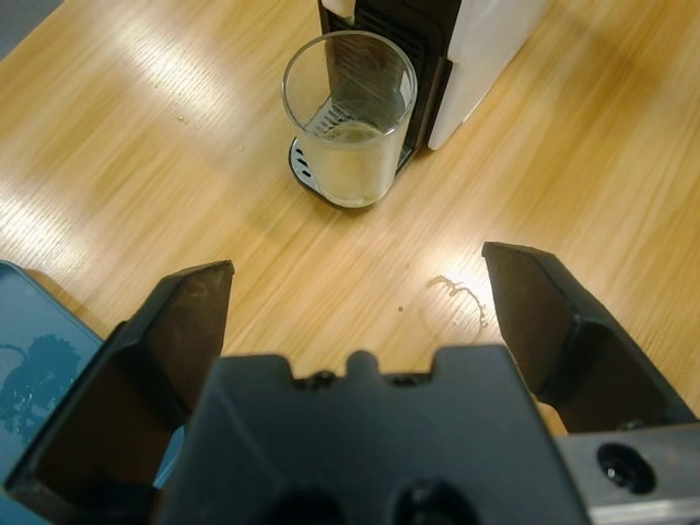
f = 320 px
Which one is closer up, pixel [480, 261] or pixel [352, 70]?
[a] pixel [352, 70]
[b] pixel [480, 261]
a
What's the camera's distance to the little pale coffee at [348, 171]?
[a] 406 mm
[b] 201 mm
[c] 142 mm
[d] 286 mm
b
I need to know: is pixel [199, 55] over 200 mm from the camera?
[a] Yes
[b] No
a
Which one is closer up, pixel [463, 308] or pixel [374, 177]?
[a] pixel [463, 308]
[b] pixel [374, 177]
b
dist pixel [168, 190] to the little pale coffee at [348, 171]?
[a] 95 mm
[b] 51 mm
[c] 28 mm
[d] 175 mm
d
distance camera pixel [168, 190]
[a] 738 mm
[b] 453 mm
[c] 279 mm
c
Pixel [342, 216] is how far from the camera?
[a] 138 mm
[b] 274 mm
b
